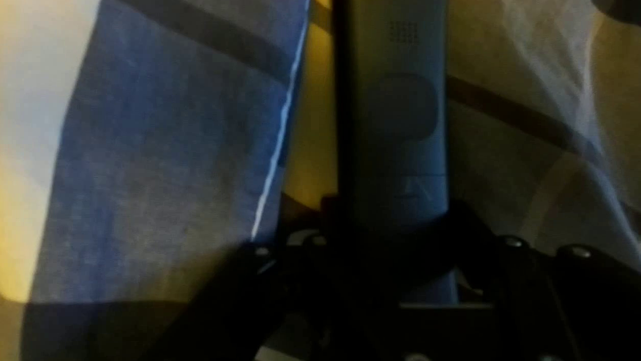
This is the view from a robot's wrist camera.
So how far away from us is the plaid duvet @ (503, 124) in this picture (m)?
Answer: 0.162
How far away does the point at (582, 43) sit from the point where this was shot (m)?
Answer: 0.171
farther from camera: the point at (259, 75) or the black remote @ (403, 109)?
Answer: black remote @ (403, 109)
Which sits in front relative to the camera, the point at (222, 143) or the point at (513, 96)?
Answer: point at (222, 143)
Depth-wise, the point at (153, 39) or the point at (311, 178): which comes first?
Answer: point at (153, 39)
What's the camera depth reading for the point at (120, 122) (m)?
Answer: 0.097
